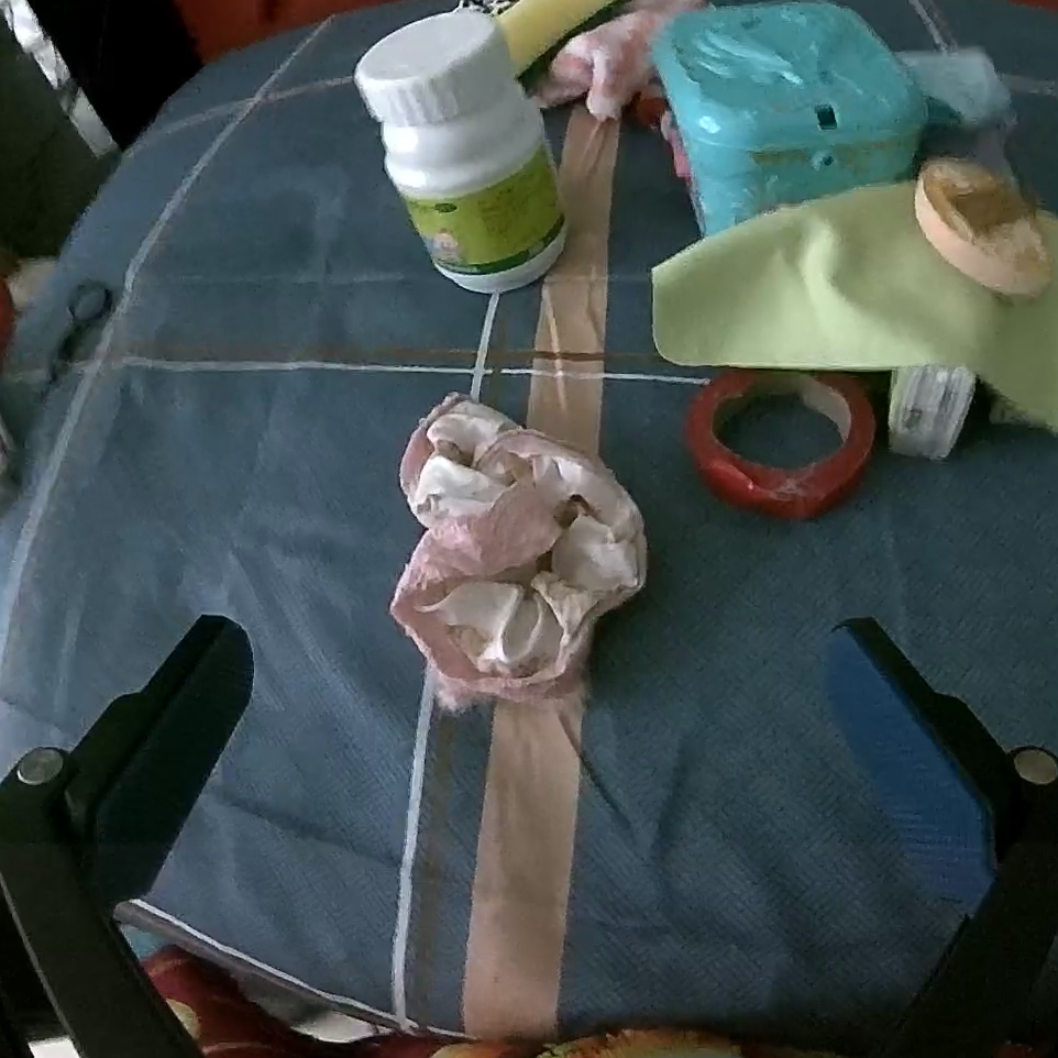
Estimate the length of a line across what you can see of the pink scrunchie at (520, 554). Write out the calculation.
Actual size ~ 7.9 cm
Edge pixels: (438, 698), (560, 442)
Size in pixels = sqrt((560 - 438)**2 + (698 - 442)**2) = 284 px
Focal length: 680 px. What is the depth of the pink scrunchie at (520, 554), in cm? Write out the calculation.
Depth = focal length * actual size / size in pixels = 680 * 7.9 / 284 = 18.9 cm
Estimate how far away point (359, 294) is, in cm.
27.8
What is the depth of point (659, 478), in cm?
20.8
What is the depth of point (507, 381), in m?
0.24
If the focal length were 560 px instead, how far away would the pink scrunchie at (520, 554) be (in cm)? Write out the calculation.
Depth = focal length * actual size / size in pixels = 560 * 7.9 / 284 = 15.6 cm
